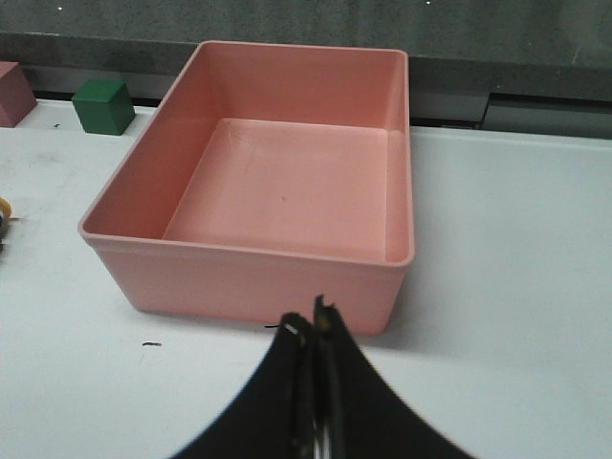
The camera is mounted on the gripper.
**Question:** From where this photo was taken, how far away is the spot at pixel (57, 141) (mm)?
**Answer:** 589 mm or so.

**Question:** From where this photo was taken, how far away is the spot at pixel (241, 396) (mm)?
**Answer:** 78 mm or so.

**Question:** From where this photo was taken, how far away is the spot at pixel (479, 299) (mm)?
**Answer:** 414 mm or so.

